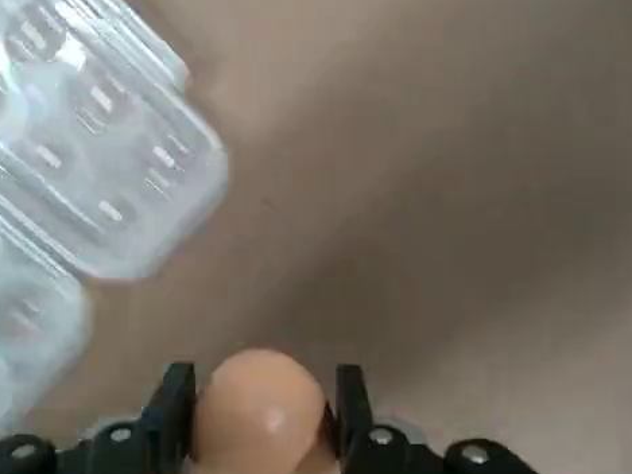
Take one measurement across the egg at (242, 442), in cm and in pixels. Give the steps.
Real size ≈ 3.5 cm
Edge pixels: (193, 442), (329, 442)
Apparent size = 329 − 193 = 136 px
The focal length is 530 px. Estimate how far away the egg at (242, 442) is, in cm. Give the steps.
Distance = focal length × real size / apparent size = 530 × 3.5 / 136 = 13.6 cm
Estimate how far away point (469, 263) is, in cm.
34.1
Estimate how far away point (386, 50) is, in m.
0.302
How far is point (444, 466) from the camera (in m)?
0.104
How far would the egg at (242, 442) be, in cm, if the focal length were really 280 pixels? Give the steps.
Distance = focal length × real size / apparent size = 280 × 3.5 / 136 = 7.2 cm
